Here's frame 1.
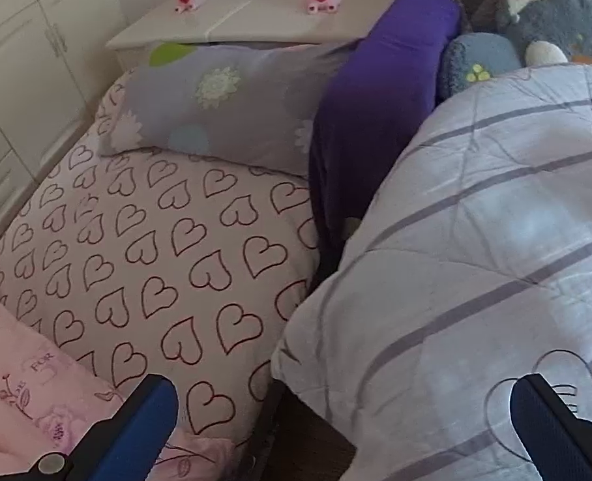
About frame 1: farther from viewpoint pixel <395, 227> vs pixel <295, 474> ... Pixel <295, 474>.
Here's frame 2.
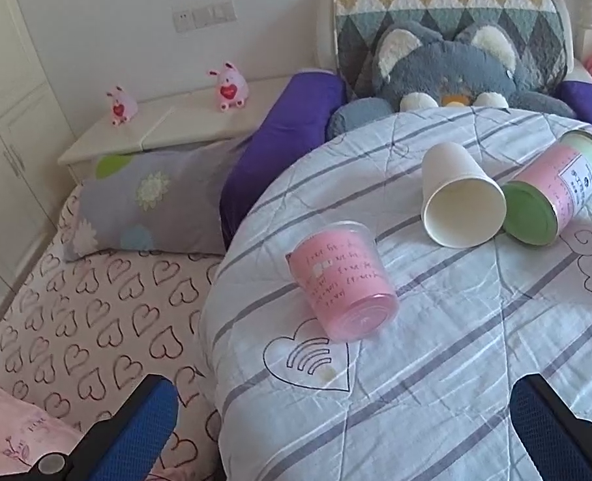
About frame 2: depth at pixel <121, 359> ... 87.2 centimetres.
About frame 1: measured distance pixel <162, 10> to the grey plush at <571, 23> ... 136.4 centimetres.
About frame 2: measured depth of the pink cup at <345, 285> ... 26.4 centimetres.
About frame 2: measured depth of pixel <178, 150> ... 124.4 centimetres.
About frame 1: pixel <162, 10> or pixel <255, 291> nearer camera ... Pixel <255, 291>.
